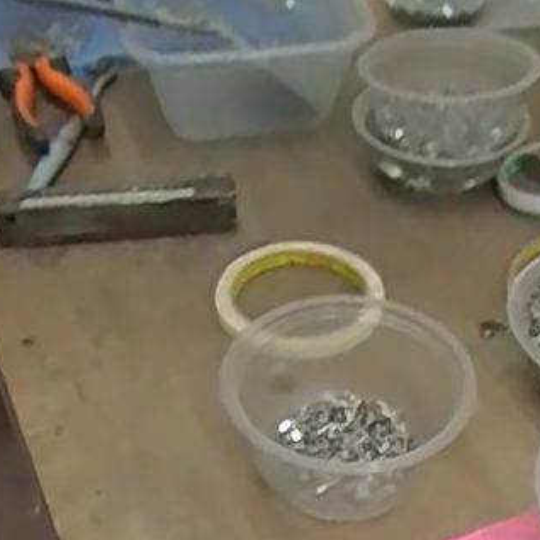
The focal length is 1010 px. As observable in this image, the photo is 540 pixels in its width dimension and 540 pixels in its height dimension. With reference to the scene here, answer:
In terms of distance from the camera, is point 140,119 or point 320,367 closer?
point 320,367

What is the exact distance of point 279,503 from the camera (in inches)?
18.75

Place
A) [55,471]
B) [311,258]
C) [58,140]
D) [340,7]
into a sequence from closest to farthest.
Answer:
[55,471] < [311,258] < [58,140] < [340,7]

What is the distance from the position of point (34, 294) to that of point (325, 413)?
8.10 inches

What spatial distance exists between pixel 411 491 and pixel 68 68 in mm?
471

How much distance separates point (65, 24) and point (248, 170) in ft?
0.638

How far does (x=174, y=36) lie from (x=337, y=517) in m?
0.386

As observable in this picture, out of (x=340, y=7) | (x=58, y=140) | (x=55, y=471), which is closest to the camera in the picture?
(x=55, y=471)

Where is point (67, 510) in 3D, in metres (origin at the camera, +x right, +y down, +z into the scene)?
(-0.097, 0.115, 0.476)

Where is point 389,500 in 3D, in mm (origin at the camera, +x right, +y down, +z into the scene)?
(58, 112, 481)

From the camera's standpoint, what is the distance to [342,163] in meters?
0.682

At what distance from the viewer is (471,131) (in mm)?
656

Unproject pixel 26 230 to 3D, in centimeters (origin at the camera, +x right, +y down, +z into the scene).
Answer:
(-15.0, -2.4, 62.9)

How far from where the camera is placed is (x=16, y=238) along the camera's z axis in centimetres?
63.5

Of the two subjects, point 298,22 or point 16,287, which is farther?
point 298,22

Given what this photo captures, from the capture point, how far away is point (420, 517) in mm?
469

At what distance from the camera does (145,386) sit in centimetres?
54.8

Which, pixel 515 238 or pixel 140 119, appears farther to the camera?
pixel 140 119

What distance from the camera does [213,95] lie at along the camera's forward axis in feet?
2.366

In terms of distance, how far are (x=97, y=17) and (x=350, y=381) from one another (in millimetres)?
349

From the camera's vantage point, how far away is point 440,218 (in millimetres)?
656

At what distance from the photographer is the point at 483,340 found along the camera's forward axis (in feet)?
1.877

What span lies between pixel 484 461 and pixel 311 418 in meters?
0.090
